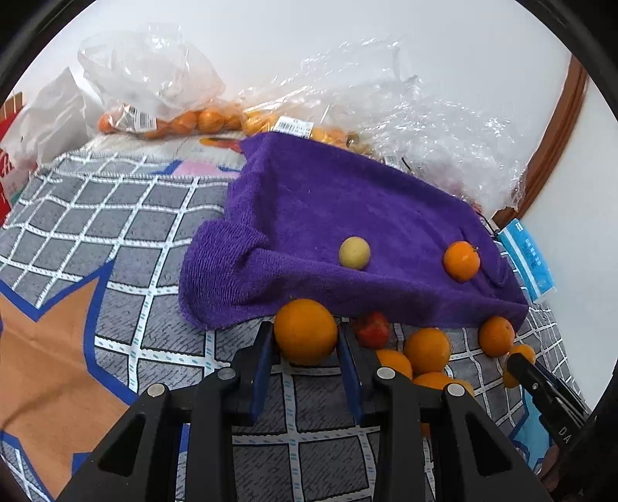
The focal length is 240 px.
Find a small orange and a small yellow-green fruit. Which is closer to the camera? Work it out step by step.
Small orange: pixel (460, 261), depth: about 20.2 cm
Small yellow-green fruit: pixel (354, 252), depth: about 16.4 cm
Depths: 16.4 < 20.2
Closer: small yellow-green fruit
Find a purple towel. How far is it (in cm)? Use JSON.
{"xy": [348, 201], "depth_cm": 24.4}
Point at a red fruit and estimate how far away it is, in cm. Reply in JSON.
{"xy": [373, 328], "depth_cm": 13.1}
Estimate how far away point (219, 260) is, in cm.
10.4
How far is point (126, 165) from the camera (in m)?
0.183
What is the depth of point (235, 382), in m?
0.071
